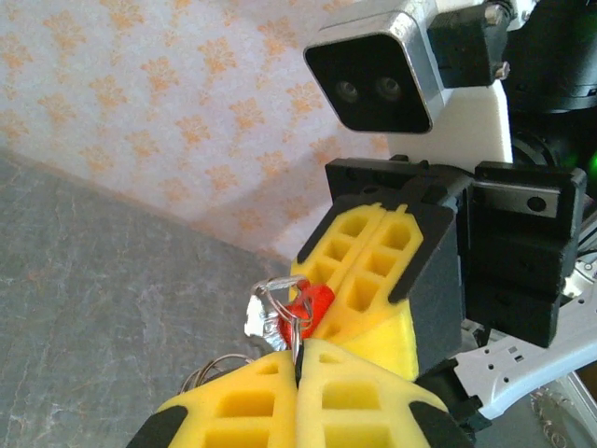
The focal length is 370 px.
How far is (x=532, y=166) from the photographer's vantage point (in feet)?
0.437

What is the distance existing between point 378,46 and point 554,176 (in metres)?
0.075

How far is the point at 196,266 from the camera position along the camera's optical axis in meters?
0.590

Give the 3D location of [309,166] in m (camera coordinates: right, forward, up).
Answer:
(0.026, 0.631, 0.100)

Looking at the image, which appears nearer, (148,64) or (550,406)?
(148,64)

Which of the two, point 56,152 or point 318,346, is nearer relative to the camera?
point 318,346

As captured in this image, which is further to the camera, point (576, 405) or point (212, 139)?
point (576, 405)

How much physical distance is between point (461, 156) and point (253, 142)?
49.4 centimetres

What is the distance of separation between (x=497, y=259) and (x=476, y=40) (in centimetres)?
8.1

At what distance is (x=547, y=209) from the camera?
0.127 metres

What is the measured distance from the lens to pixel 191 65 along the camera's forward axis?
1.810 feet

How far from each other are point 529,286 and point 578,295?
33.4 cm

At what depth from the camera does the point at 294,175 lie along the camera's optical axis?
64.1cm

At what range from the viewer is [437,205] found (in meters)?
0.129

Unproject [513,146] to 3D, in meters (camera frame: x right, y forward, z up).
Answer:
(0.107, 0.178, 0.038)

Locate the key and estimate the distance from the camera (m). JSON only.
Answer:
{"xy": [311, 302], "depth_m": 0.117}

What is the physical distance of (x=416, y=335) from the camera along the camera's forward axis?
118 mm

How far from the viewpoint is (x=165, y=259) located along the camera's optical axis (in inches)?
22.51
